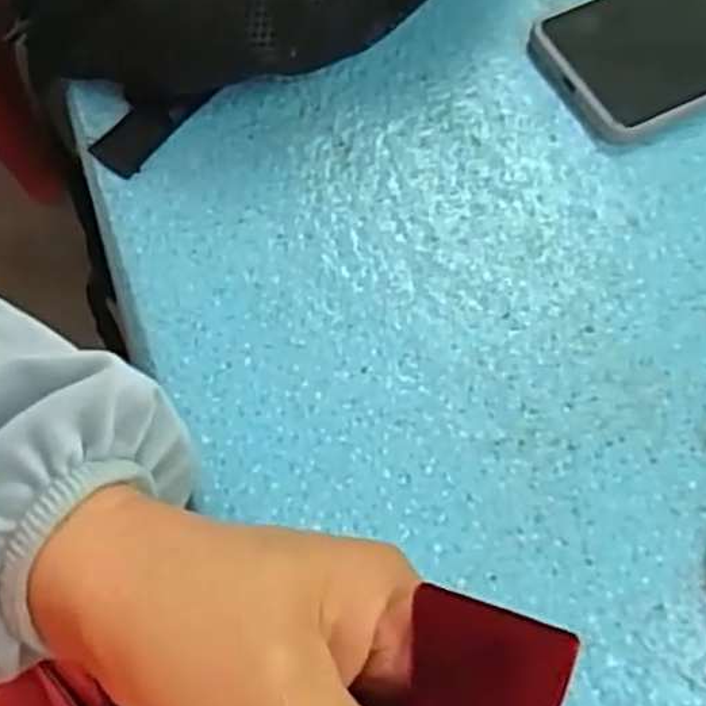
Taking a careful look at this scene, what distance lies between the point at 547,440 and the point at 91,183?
22.4 cm

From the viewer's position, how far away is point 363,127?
40.8 cm

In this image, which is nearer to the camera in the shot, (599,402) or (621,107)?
(599,402)

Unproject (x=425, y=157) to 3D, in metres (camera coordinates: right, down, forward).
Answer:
(0.033, -0.090, 0.404)

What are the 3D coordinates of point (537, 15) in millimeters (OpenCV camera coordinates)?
(92, -169, 438)

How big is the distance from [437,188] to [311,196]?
0.057 metres

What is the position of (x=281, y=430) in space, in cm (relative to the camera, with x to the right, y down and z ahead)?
(-2.8, 3.0, 34.9)

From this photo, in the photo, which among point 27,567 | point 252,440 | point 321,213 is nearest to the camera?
point 27,567

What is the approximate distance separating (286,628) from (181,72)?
265 millimetres

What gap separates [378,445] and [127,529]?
5.16 inches

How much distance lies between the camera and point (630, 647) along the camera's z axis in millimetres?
324

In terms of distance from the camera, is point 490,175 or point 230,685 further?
point 490,175

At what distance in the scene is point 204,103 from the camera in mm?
399

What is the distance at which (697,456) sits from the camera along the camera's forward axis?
1.154ft

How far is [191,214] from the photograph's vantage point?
0.385 meters

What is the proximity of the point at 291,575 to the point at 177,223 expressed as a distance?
0.669 ft

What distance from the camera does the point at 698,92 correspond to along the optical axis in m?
0.409

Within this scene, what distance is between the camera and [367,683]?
0.229 meters

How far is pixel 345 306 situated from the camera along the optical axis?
372mm

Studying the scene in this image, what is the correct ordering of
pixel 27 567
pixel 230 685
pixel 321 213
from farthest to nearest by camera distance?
1. pixel 321 213
2. pixel 27 567
3. pixel 230 685

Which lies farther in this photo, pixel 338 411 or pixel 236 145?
pixel 236 145

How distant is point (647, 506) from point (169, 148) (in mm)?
250

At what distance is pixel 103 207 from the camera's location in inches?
15.27
